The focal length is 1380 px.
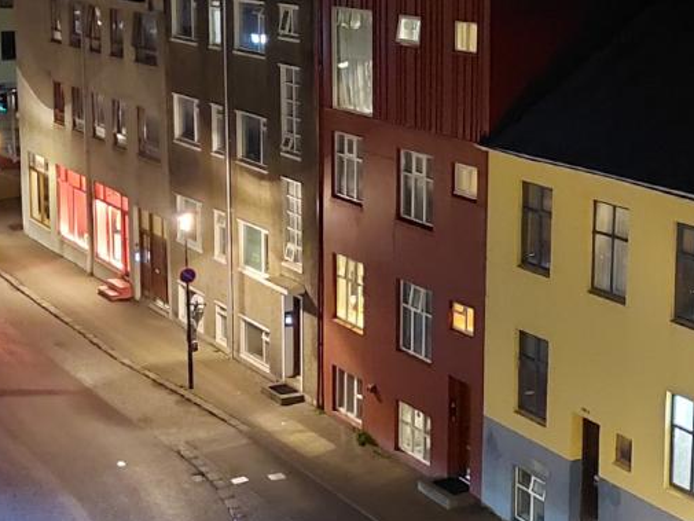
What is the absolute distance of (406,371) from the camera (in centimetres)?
3019

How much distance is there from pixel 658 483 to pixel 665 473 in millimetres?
252

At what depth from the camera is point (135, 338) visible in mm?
40199

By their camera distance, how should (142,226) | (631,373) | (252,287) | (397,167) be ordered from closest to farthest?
(631,373)
(397,167)
(252,287)
(142,226)

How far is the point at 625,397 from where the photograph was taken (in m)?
23.5

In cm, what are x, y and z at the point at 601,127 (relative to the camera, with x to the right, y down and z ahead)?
(458, -241, 2461)

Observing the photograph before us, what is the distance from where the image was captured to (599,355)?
2405 cm

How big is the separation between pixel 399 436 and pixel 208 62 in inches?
497

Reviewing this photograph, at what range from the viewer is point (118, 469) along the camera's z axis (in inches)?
1211

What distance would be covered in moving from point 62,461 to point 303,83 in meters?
10.2

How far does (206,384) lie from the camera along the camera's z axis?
119ft

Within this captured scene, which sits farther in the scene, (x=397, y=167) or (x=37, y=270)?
(x=37, y=270)

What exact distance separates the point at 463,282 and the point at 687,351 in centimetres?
684

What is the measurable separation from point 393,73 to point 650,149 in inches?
315

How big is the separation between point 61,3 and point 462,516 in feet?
88.4

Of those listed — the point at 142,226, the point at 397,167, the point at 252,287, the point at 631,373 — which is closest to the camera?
the point at 631,373

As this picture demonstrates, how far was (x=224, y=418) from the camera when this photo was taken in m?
33.6

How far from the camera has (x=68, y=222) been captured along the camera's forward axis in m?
49.7

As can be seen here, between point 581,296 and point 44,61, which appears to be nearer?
point 581,296

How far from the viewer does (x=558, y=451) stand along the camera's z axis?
83.5 ft

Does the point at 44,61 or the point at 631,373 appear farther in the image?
the point at 44,61

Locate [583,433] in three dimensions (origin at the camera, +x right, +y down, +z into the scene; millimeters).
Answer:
(4348, 3198, 25200)

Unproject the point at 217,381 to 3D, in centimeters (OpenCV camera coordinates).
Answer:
(-330, 312, 3636)
